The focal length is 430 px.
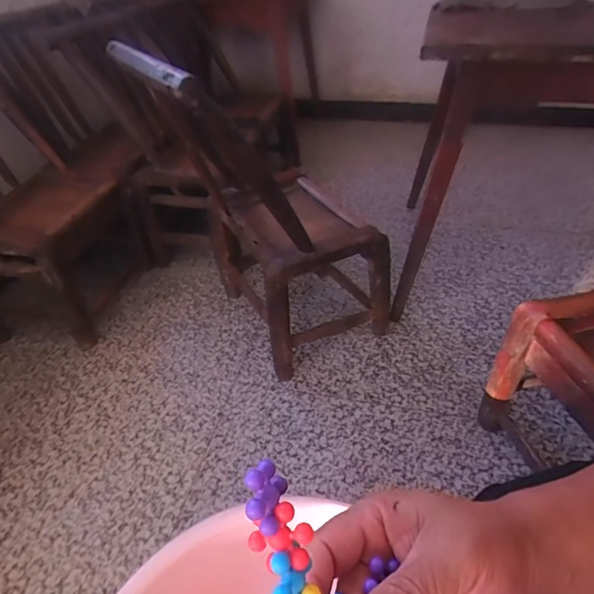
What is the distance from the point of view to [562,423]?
858 millimetres

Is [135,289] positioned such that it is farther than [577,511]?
Yes

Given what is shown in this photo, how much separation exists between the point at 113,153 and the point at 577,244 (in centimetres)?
141.3

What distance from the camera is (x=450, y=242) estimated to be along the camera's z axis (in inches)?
53.67

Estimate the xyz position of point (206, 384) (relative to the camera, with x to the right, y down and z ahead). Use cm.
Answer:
(-20.3, 19.7, 97.2)

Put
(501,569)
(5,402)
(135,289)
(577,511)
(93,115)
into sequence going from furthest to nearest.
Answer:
1. (93,115)
2. (135,289)
3. (5,402)
4. (577,511)
5. (501,569)

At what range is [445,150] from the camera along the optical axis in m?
0.80

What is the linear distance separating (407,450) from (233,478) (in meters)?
0.33

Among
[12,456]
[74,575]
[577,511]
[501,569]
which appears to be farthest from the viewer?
[12,456]

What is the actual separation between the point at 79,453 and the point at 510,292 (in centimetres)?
110.5

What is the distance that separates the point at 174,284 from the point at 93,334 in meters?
0.26

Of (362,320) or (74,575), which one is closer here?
(74,575)

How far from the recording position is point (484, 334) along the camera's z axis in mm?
1054

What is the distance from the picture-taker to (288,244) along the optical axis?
0.84 meters

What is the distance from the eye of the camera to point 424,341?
1.05 metres

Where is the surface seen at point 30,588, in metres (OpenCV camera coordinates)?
(-0.413, 0.451, 0.669)

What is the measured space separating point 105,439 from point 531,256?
1241 millimetres

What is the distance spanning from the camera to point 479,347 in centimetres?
102.4

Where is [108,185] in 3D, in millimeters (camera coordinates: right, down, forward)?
(-489, -289, 1119)

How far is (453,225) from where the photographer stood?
1430 millimetres

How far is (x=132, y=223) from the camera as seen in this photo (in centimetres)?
123.5

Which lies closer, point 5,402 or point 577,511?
point 577,511

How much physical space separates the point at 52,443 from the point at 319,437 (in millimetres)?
536
